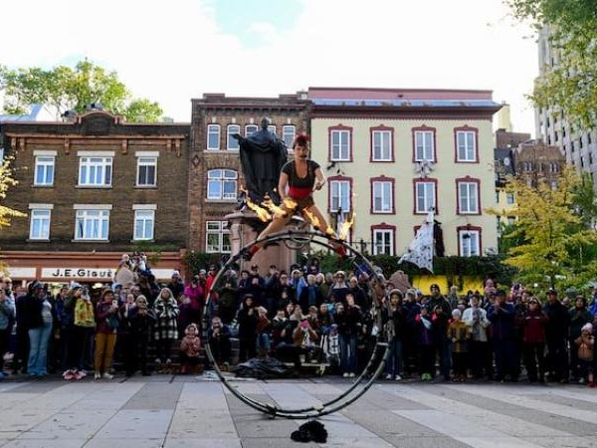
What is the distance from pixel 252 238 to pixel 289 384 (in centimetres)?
536

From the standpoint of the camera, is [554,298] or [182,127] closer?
[554,298]

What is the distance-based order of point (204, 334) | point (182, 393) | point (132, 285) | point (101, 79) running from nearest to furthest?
point (204, 334)
point (182, 393)
point (132, 285)
point (101, 79)

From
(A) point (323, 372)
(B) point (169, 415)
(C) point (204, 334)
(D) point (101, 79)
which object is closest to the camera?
(C) point (204, 334)

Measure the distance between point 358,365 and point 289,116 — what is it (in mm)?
29597

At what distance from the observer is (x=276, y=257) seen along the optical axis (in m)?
16.1

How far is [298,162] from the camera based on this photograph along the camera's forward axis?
301 inches

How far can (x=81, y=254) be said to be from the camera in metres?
38.1

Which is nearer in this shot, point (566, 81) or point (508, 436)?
point (508, 436)

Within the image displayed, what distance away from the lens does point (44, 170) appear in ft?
131

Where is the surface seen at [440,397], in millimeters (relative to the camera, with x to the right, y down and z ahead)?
(2463, 3020, 10771)

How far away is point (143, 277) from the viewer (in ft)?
53.0

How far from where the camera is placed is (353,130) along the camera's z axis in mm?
42457

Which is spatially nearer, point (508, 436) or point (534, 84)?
point (508, 436)

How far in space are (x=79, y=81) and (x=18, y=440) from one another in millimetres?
49766

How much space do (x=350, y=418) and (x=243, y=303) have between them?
12.1 feet

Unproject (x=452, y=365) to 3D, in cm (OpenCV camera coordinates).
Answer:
(379, 350, 1528)

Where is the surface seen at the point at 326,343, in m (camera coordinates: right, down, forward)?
(0.54, 2.28, 11.73)

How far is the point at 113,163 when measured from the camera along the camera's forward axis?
132 ft

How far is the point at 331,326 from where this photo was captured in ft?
37.9

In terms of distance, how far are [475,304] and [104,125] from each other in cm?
3189

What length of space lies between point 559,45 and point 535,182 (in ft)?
166

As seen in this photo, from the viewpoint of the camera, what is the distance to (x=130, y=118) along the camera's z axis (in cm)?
5283
